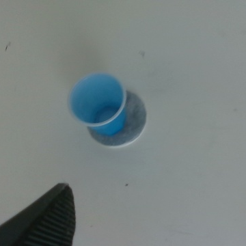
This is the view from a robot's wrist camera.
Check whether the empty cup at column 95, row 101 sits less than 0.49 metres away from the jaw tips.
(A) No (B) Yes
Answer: B
